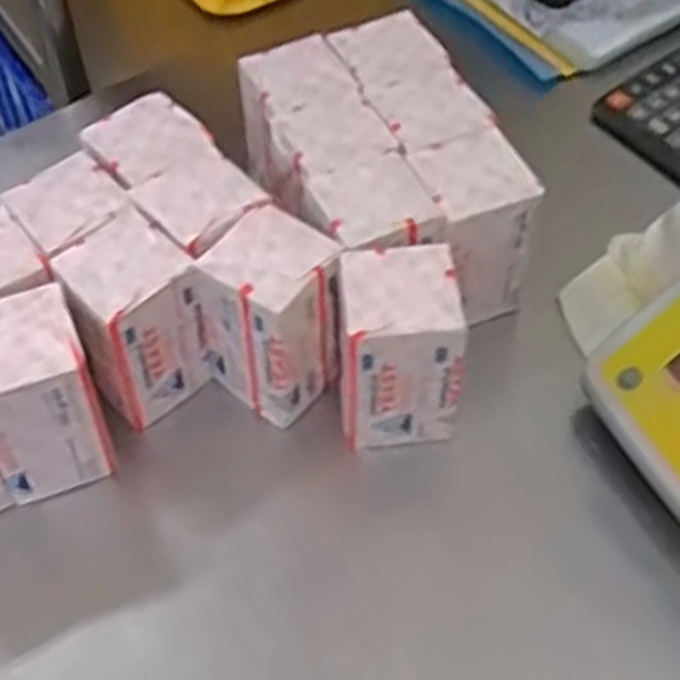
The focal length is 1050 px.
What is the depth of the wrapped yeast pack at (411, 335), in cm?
63.7
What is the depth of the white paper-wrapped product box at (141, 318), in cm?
66.4
